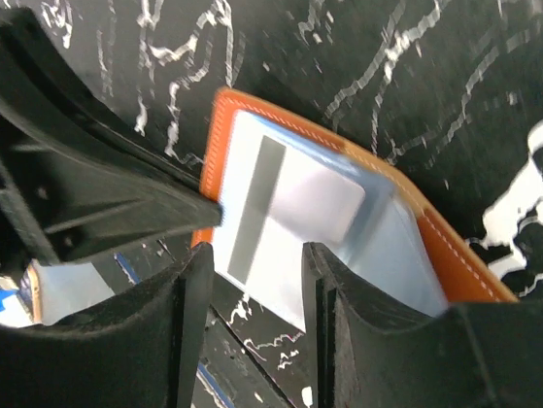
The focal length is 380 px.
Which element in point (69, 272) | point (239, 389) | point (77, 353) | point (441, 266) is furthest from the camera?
point (69, 272)

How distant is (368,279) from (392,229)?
2.6 centimetres

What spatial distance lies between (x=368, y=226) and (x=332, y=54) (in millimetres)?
68

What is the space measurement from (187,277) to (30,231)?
3.80 inches

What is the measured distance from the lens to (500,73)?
0.112 metres

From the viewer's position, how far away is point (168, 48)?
212 millimetres

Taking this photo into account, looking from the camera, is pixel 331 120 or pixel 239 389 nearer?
pixel 331 120

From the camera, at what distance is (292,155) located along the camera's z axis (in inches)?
6.00

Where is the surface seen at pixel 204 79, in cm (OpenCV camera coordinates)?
(-3.5, -6.5, 20.0)

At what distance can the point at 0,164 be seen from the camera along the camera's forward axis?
14.0 cm

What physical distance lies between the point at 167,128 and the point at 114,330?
0.627 feet

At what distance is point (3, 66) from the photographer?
13.1 cm

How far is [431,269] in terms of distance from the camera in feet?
0.433

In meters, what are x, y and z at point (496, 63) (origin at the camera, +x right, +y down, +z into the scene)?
(0.067, -0.042, 0.112)

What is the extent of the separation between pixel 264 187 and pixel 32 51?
0.105 m

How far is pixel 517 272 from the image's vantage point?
0.411 feet

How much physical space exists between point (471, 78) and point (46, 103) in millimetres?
150

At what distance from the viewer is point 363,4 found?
133mm

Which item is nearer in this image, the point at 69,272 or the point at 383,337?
the point at 383,337

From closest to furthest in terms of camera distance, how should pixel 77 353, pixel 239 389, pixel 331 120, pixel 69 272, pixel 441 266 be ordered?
pixel 77 353, pixel 441 266, pixel 331 120, pixel 239 389, pixel 69 272

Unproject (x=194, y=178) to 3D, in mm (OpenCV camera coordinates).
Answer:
(-37, -13, 188)

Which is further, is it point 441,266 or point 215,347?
point 215,347

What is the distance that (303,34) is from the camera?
15.3 cm
